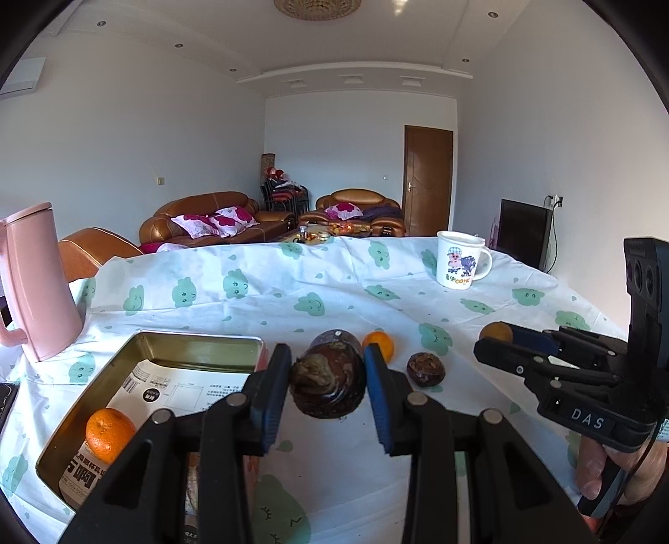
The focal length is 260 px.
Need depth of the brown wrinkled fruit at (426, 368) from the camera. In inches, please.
8.8 in.
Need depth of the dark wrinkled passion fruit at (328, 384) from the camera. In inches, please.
4.1 in.
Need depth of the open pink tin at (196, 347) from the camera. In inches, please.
8.9 in.
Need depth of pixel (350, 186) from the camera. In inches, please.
165.9 in.
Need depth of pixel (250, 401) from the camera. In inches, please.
3.0 in.
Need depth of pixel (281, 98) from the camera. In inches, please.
152.0 in.
